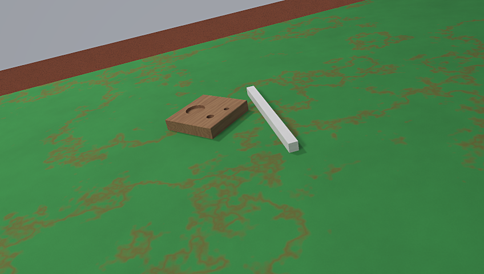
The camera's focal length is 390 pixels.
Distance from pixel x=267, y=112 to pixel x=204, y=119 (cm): 6.4
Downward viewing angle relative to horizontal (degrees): 29
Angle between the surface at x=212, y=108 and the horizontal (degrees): 0
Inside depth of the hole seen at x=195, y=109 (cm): 0.3
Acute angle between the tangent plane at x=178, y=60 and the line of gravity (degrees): 90
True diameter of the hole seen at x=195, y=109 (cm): 2.1
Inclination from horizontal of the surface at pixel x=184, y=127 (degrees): 90
